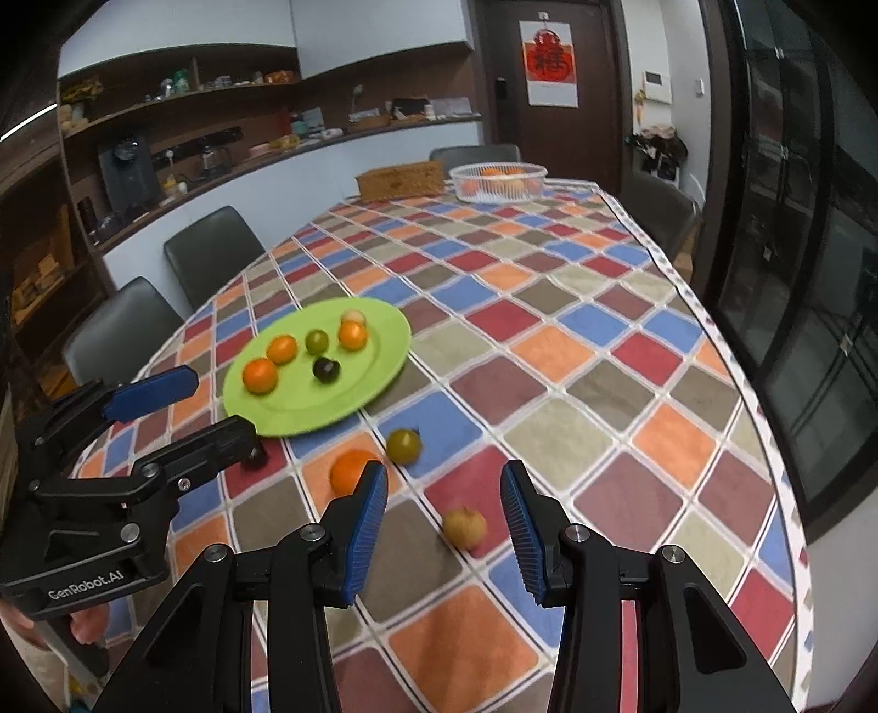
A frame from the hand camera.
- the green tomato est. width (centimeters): 2.7
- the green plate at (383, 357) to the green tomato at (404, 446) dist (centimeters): 11.6
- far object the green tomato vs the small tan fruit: green tomato
